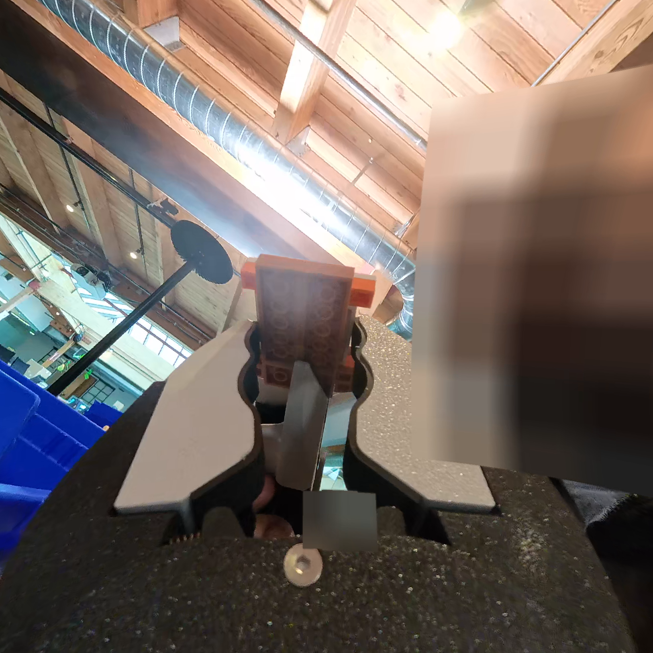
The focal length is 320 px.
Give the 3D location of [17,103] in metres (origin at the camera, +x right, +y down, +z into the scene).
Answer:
(-3.393, -2.428, 3.490)

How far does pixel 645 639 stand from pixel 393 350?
0.220 m

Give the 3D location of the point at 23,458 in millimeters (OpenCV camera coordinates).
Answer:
(-333, 146, 326)

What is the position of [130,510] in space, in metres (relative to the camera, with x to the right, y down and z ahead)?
(-0.037, 0.035, 0.057)

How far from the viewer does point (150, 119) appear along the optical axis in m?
2.527

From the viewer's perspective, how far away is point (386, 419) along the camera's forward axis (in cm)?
8.0

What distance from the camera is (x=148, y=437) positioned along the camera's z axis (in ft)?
0.234

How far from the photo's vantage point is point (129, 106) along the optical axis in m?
2.503

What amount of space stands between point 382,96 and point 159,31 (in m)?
1.752

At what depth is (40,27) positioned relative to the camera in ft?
8.066

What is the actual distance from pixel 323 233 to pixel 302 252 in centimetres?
28.3

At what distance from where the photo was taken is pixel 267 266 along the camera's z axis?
0.106 meters

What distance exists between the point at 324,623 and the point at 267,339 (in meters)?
0.094

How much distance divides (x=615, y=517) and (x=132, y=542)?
0.274 metres

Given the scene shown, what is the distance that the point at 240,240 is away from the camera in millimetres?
2495

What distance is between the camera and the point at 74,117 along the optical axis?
2315 millimetres

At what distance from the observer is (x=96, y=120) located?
7.780 ft
